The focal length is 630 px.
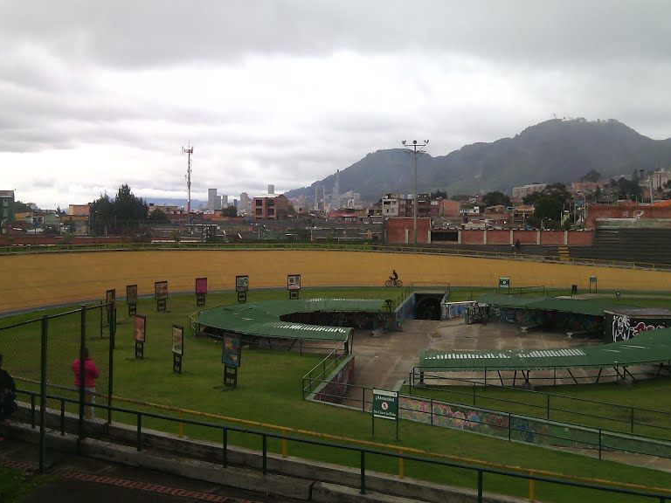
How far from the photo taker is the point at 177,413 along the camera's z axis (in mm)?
12972

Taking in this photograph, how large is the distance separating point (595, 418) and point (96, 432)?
1280 cm

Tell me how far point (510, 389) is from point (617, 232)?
155 ft

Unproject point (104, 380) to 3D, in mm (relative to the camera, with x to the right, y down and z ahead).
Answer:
(-6465, 3604, 17459)

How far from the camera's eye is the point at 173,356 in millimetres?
20056

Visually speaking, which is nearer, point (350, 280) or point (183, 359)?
point (183, 359)

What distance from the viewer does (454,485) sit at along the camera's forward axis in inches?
360

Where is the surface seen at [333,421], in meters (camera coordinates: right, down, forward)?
(-0.05, 3.70, 13.74)

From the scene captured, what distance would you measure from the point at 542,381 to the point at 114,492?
16251mm

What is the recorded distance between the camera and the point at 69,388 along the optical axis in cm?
1065

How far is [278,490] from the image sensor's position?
8880mm

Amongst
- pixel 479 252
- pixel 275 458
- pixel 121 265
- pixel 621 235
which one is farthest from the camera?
pixel 621 235

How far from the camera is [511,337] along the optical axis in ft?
100

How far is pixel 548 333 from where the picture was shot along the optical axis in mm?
31936

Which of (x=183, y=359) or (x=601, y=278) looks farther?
(x=601, y=278)

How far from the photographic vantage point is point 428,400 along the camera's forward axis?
47.2 feet

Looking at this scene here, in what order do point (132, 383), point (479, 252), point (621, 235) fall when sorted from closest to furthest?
point (132, 383)
point (479, 252)
point (621, 235)

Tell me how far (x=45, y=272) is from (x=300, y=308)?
17534mm

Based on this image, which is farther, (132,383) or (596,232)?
(596,232)

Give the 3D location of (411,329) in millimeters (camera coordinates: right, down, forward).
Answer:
(3962, 4114, 33274)

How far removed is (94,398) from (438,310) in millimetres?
31950

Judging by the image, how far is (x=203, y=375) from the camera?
18.8 metres

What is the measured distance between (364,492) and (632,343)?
675 inches
